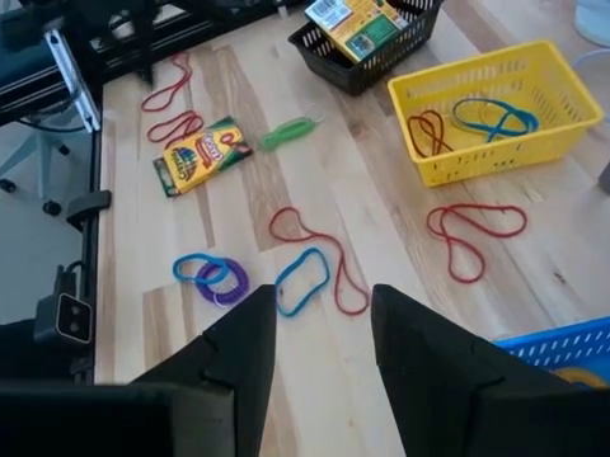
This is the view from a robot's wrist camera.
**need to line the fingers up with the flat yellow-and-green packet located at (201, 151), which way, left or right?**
left

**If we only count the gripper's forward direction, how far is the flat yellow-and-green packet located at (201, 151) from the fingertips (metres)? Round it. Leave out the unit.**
0.40

